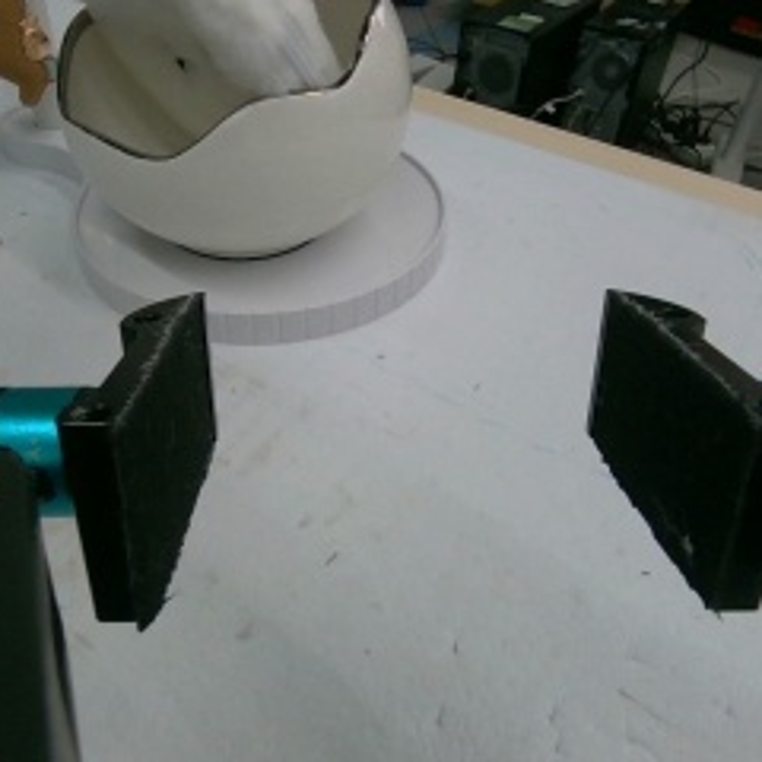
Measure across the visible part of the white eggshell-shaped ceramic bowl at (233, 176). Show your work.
Real span ≈ 12.2 cm
Opposite edges: (66, 137), (406, 123)
Span in the image = √((406 - 66)² + (137 - 123)²) = 340 px
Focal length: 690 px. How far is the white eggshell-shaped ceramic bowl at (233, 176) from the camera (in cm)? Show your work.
Depth = focal length · real span / span in the image = 690 · 12.2 / 340 = 24.8 cm
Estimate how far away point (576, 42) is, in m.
1.544
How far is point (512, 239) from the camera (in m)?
0.322
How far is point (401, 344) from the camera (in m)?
0.267
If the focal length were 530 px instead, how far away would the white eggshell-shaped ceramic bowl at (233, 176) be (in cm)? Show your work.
Depth = focal length · real span / span in the image = 530 · 12.2 / 340 = 19.0 cm
